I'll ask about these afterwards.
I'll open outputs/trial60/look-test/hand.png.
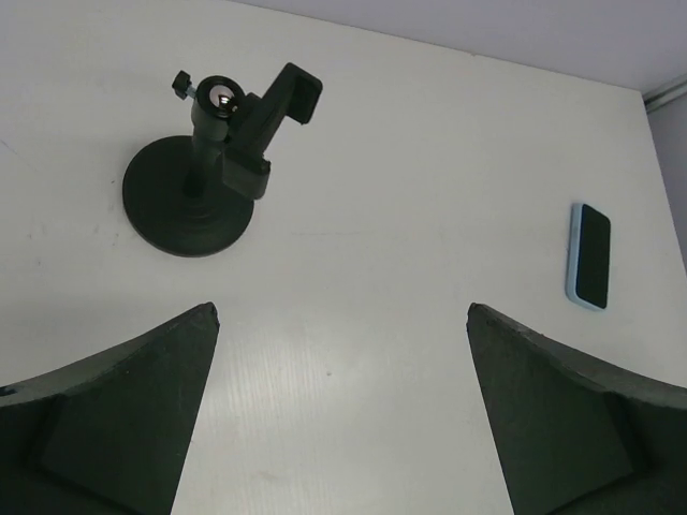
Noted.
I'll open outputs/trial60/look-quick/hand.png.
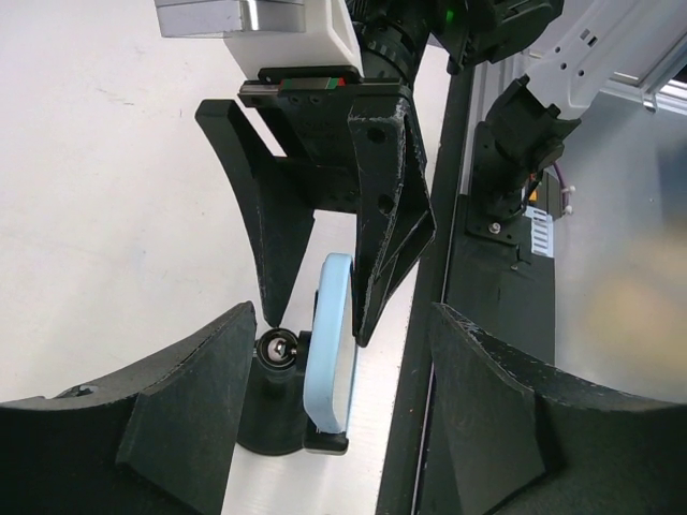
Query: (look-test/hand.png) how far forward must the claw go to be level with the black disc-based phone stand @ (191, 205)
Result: about 18.9 cm
